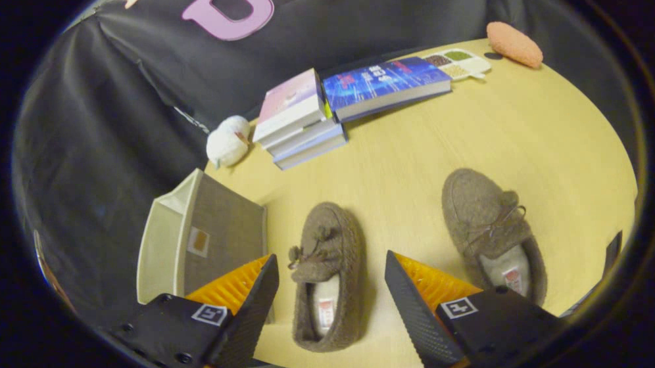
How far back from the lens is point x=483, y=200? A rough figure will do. 7 in
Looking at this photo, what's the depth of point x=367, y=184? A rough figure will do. 14 in
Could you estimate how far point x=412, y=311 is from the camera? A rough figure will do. 3 in
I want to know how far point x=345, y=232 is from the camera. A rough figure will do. 10 in
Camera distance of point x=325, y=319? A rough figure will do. 9 in
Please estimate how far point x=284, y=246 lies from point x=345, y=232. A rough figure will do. 6 in
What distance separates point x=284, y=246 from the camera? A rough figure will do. 14 in
